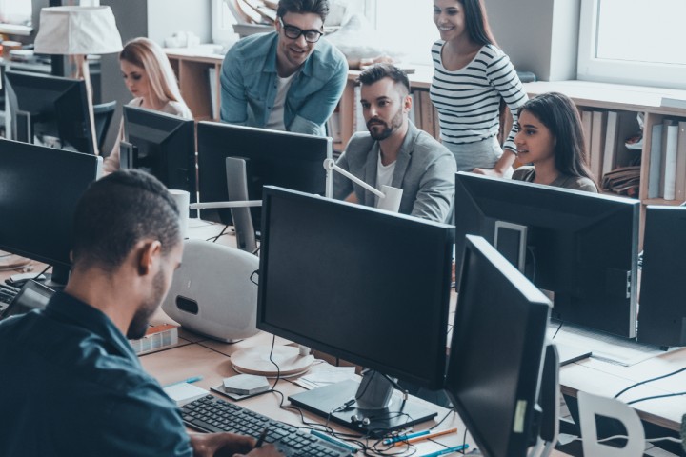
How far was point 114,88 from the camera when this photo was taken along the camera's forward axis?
19.2ft

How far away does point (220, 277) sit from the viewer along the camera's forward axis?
2.35m

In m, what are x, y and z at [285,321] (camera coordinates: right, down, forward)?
(-0.12, 0.20, 2.07)

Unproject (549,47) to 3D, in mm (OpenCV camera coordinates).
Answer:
(880, -774, 4078)

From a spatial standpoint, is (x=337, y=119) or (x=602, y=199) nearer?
(x=602, y=199)

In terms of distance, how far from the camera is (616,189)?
12.3 feet

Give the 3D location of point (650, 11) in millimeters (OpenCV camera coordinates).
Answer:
(1302, -918, 4051)

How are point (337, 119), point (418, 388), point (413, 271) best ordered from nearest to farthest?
point (413, 271)
point (418, 388)
point (337, 119)

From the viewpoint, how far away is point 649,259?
217 cm

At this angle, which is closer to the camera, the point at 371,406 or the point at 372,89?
the point at 371,406

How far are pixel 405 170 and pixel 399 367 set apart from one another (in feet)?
4.27

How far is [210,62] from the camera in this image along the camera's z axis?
16.9 feet

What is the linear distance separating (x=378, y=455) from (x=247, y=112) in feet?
6.98

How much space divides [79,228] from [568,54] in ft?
10.3

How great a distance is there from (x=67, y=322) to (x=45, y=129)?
238cm

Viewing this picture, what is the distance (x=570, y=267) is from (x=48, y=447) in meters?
1.23

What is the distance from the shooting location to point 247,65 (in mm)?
3611

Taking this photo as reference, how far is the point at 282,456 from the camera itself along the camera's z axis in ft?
5.67

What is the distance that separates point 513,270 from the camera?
1521 millimetres

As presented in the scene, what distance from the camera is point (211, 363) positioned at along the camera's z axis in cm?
227

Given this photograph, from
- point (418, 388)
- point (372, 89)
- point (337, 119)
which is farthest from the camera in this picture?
point (337, 119)

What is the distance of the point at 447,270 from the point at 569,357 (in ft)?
2.13

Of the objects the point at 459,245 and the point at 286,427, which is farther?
the point at 459,245
